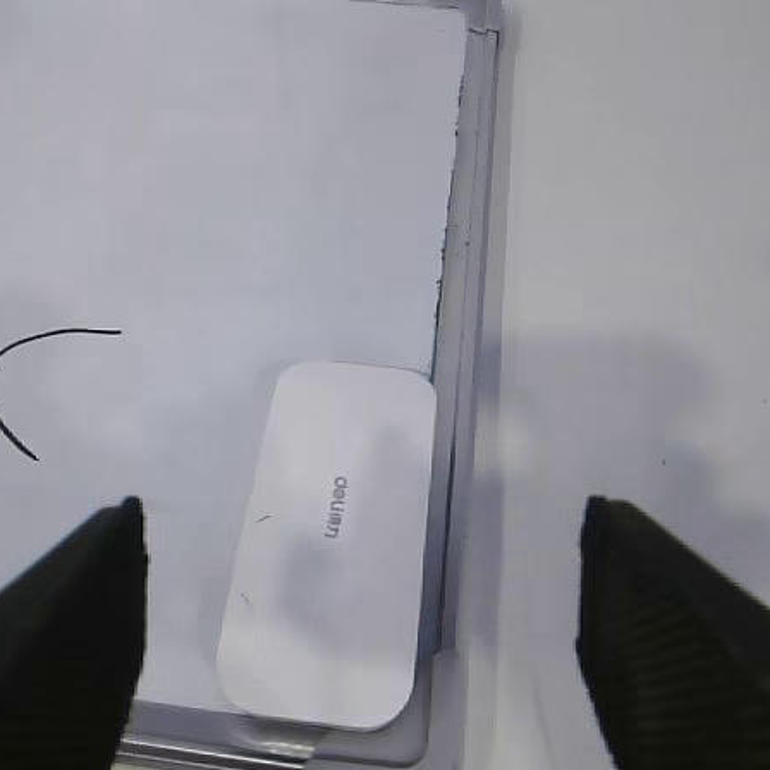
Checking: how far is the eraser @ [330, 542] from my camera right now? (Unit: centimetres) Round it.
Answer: 28 cm
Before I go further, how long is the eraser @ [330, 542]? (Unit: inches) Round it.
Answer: 5 in
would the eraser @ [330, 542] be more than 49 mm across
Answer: yes
